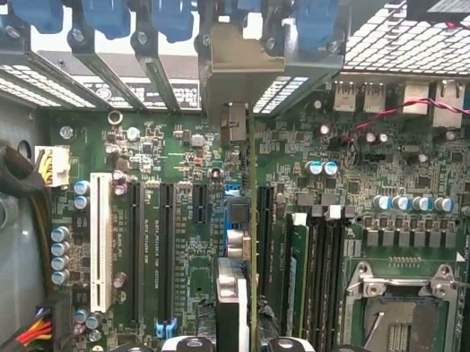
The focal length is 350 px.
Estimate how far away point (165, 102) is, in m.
0.193
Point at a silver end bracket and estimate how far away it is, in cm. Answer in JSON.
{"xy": [239, 72], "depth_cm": 11.4}
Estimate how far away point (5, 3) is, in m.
0.108
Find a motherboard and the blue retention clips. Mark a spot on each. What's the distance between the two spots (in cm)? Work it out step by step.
Motherboard: pixel (172, 167), depth ~ 22.4 cm
Blue retention clips: pixel (105, 10), depth ~ 9.9 cm
Gap in the image plane ~ 3.1 cm
Depth gap = 22.4 - 9.9 = 12.5 cm
Total distance = sqrt(gap in the image plane**2 + depth gap**2) = sqrt(3.1**2 + 12.5**2) = 12.9 cm
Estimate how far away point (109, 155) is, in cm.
21.9
